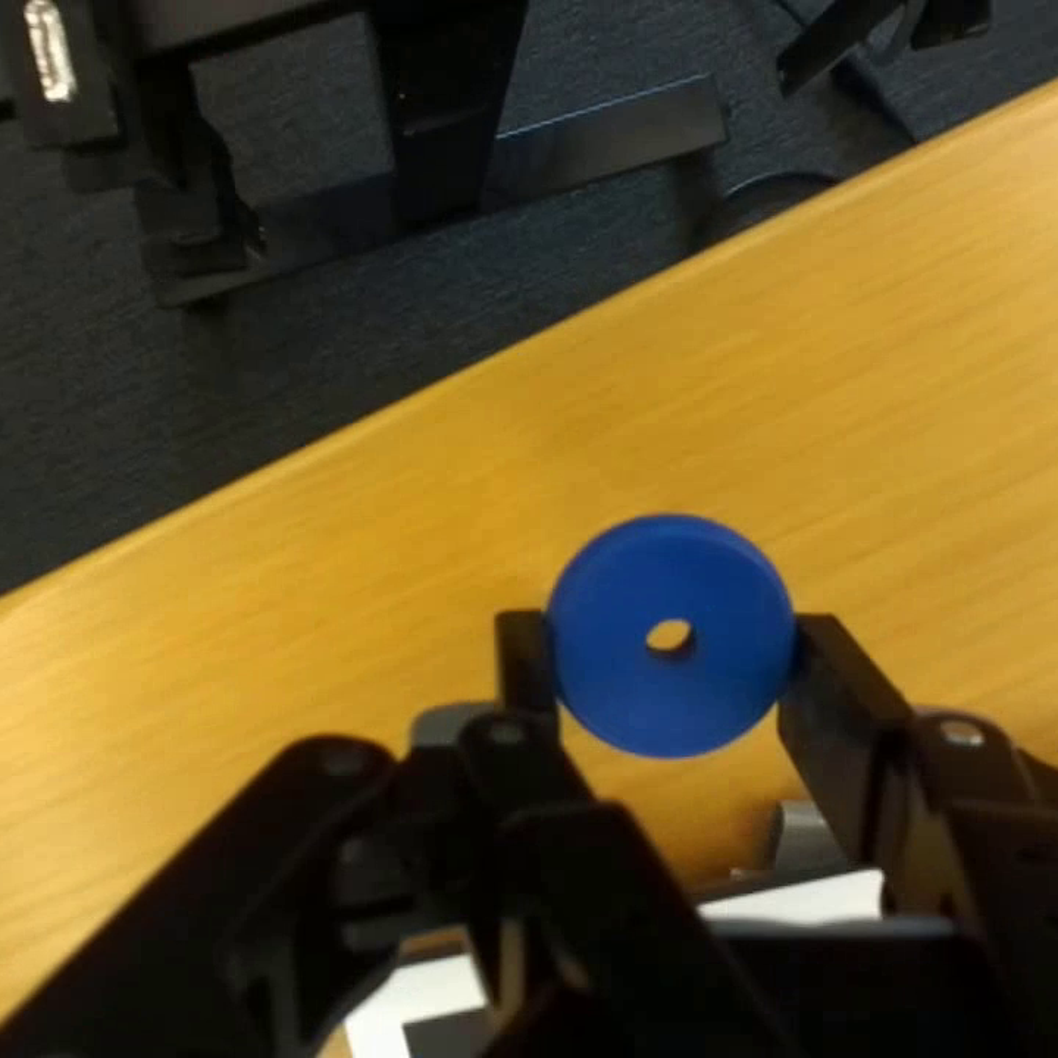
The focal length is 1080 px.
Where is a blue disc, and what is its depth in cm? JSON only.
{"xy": [676, 709], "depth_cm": 16.0}
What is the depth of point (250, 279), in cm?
113.8
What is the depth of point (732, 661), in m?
0.158
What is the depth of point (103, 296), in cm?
117.5
